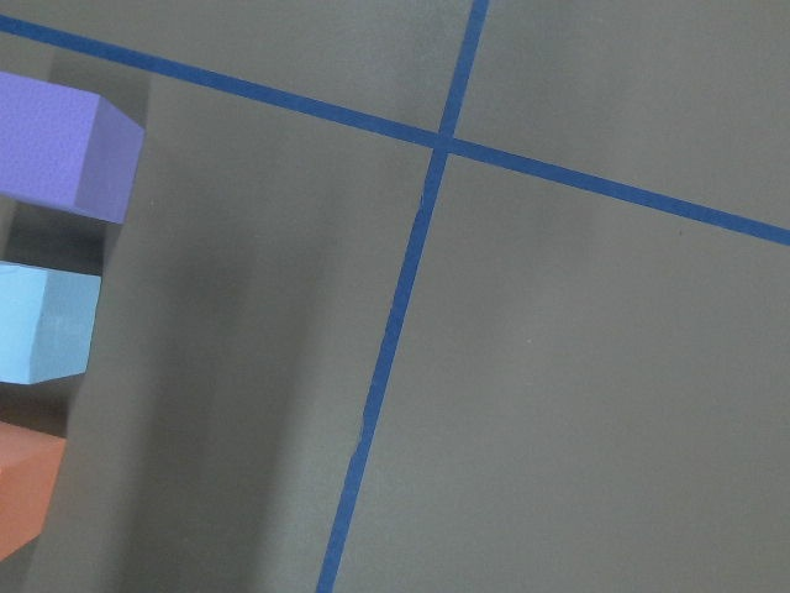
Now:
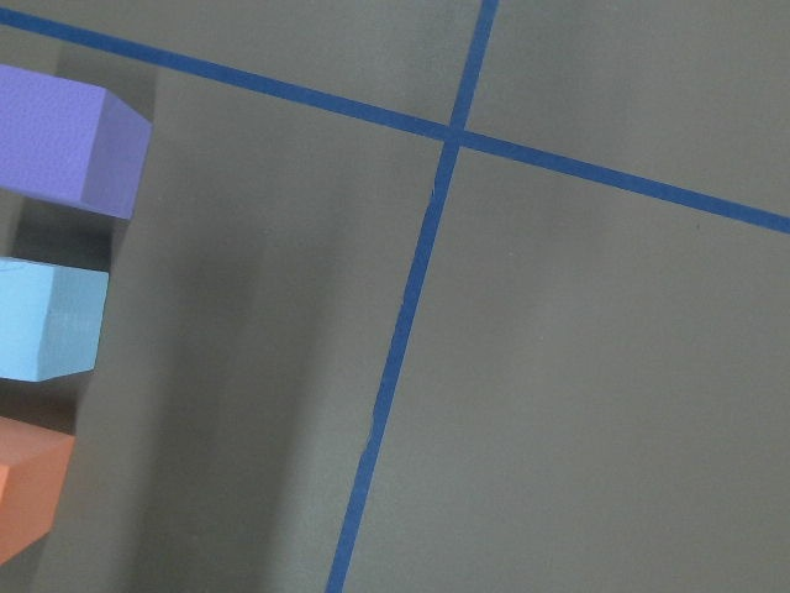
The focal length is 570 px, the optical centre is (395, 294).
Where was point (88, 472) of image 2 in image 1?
[79, 475]
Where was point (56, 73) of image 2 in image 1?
[49, 79]
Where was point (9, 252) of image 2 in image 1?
[1, 256]
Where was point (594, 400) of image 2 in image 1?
[580, 403]
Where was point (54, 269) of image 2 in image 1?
[47, 273]
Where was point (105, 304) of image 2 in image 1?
[97, 308]
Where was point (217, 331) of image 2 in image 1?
[209, 335]
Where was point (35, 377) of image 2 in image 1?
[27, 380]
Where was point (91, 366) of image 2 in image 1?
[83, 369]
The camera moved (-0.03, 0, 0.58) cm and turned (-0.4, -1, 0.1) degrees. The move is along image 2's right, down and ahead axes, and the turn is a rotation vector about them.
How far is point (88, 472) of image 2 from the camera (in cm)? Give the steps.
Same point in image 1: (79, 475)
Lens distortion: small
Without the rotation = (79, 475) rotated by (0.4, 1, -0.1) degrees = (93, 469)
Disparity in x = 93 - 88 = 5 px, too small to triangulate
Depth ≈ 35.1 cm
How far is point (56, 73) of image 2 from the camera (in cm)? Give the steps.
Same point in image 1: (49, 79)
Lens distortion: small
Without the rotation = (49, 79) rotated by (0.4, 1, -0.1) degrees = (61, 77)
Disparity in x = 61 - 56 = 5 px, too small to triangulate
Depth ≈ 35.2 cm
